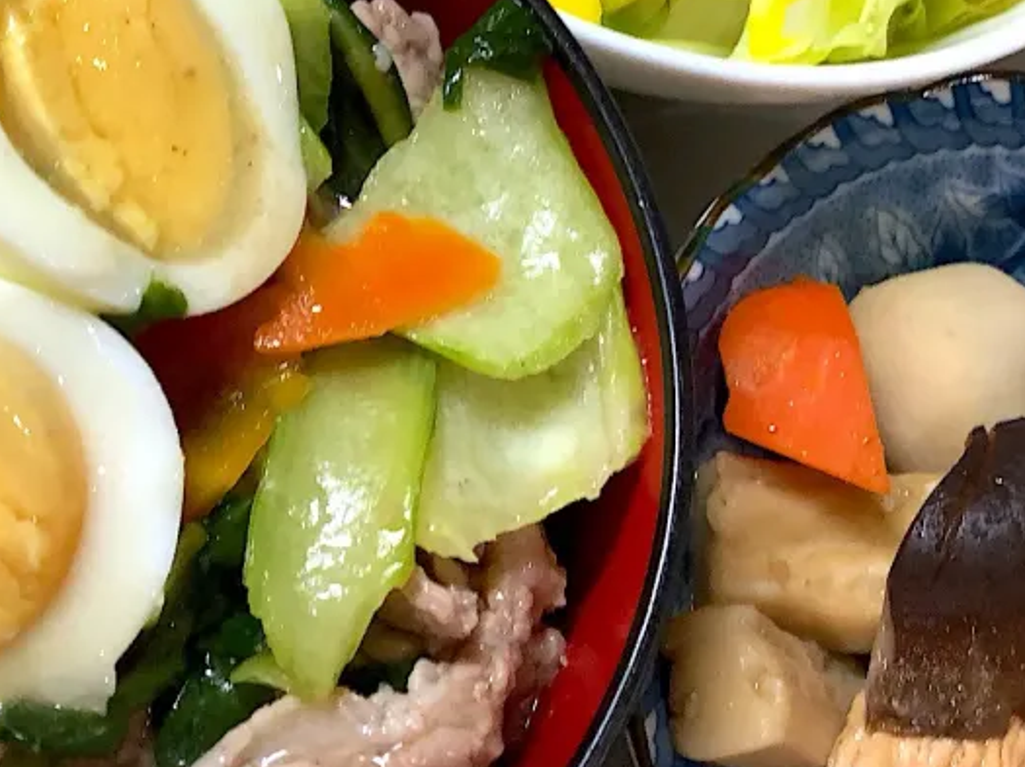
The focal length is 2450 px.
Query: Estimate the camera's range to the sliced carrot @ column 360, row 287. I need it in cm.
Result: 24.6 cm
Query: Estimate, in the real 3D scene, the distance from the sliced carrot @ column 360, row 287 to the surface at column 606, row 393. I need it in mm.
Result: 27 mm
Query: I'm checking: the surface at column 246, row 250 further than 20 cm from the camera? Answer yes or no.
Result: yes
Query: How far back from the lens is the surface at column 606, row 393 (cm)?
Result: 24.8 cm
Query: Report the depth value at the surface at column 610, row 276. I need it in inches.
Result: 9.8 in
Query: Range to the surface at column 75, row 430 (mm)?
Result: 233 mm
